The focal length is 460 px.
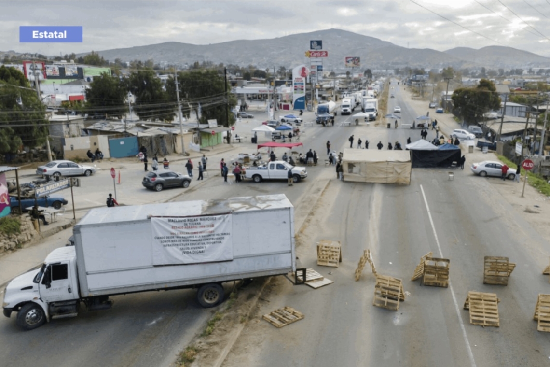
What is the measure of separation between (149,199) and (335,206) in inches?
447

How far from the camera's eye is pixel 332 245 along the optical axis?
1688 cm

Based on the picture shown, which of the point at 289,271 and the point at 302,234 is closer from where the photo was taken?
the point at 289,271

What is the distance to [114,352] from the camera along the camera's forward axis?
36.4 feet

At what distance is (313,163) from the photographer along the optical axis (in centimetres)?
3828

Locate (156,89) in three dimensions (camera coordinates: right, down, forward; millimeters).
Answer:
(-16674, -13224, 63812)

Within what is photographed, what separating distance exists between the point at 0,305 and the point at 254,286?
796 cm

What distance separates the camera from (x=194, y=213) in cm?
1303

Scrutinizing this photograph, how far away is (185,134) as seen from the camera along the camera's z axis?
1812 inches

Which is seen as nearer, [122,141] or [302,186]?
[302,186]

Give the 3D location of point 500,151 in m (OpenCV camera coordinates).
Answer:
(22.69, -3.18, 45.78)

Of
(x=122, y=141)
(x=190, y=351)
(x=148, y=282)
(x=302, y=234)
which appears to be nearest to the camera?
(x=190, y=351)

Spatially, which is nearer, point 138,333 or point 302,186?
point 138,333

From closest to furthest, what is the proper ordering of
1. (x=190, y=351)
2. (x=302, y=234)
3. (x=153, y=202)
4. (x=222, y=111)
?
(x=190, y=351) → (x=302, y=234) → (x=153, y=202) → (x=222, y=111)

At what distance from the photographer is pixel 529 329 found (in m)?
12.0

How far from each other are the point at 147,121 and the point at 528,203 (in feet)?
134

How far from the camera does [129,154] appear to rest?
43.4 meters

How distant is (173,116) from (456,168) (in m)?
41.8

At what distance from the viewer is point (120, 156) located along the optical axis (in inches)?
1698

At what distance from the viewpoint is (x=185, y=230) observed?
12.8 m

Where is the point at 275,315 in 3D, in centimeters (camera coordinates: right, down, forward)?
(2, 364, 1259)

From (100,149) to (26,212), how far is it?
1981 cm

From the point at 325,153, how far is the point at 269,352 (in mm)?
34211
